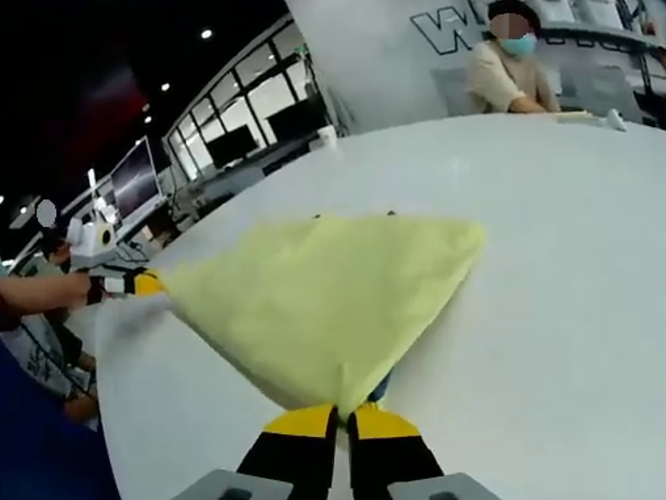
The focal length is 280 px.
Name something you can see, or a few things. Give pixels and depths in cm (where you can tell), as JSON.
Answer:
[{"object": "table", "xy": [576, 306]}, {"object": "garment", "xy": [320, 299], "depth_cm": 21.6}]

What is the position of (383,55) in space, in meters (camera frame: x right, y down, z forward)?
(0.498, -1.946, 2.229)

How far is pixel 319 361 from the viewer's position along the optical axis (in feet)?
0.528

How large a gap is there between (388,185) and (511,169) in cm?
20.1

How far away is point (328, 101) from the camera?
8.309ft

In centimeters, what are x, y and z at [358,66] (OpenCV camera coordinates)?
(26.2, -188.7, 237.2)

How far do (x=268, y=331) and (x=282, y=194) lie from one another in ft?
1.639

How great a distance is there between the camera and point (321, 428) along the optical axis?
80 mm

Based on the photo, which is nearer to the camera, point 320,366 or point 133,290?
point 320,366

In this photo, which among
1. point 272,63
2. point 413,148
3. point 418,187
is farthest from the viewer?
point 272,63

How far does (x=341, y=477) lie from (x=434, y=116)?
112.95 inches

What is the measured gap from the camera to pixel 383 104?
2514mm

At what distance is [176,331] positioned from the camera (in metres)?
0.290

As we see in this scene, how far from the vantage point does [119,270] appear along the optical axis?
0.337m

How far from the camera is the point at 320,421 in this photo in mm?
84

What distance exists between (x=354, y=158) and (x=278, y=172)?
1.300 ft

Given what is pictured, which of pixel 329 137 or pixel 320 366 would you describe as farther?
pixel 329 137

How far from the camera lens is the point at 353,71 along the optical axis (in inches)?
95.21
